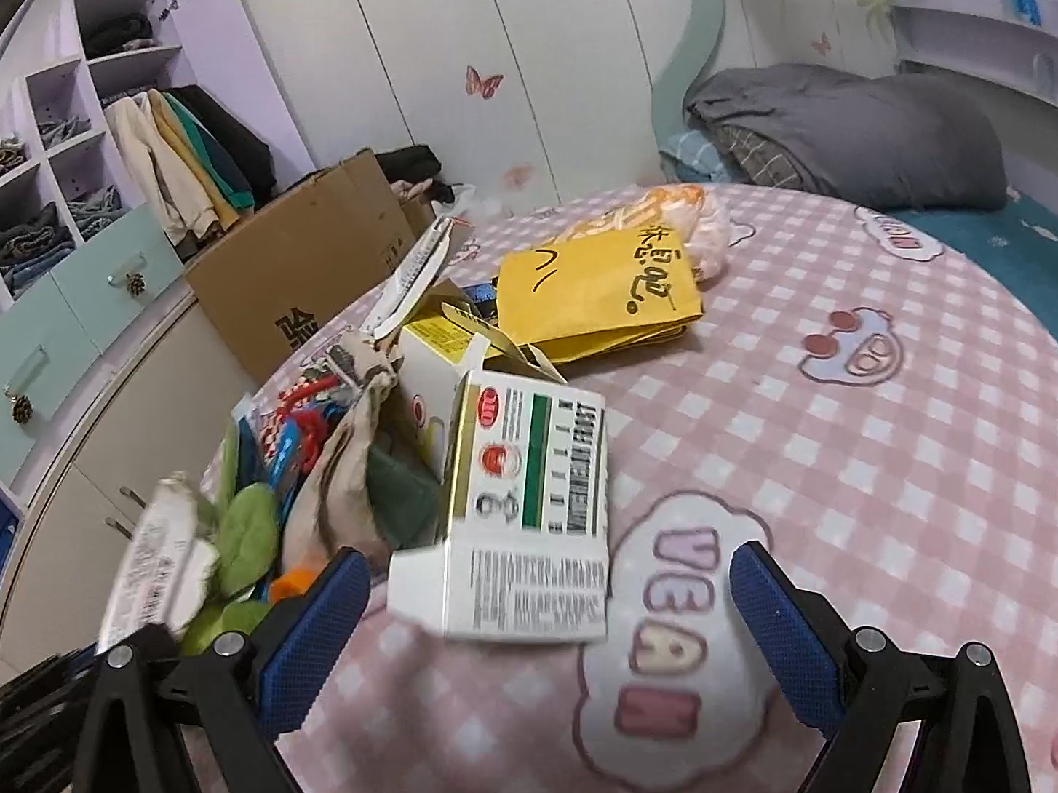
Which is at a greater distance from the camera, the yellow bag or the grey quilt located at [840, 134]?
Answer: the grey quilt
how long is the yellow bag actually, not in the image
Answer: 90mm
